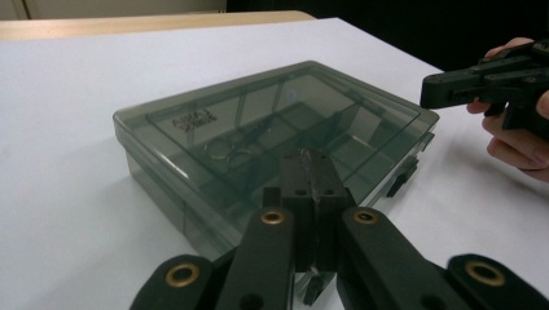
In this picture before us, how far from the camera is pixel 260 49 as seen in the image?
0.390 meters

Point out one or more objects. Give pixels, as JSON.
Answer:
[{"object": "box", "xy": [272, 129]}]

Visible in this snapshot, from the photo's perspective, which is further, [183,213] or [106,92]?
[106,92]

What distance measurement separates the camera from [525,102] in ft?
0.663

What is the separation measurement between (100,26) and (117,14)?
48.86 inches

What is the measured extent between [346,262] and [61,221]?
16.0cm

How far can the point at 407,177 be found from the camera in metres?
0.214

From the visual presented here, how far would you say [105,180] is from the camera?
0.180 meters

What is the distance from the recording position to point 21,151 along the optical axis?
18.0cm

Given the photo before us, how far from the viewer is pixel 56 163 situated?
7.08 inches

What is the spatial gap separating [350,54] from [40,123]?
16.51 inches

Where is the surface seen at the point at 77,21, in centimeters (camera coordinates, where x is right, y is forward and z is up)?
(-26.4, 37.1, 17.9)

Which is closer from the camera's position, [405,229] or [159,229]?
[159,229]

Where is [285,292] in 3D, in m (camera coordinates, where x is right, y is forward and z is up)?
(0.002, 0.049, -0.024)

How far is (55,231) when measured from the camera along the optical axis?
0.490 feet

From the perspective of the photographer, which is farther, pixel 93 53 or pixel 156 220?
pixel 93 53

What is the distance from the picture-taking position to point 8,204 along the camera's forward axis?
0.154m

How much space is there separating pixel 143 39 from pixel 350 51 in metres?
0.323
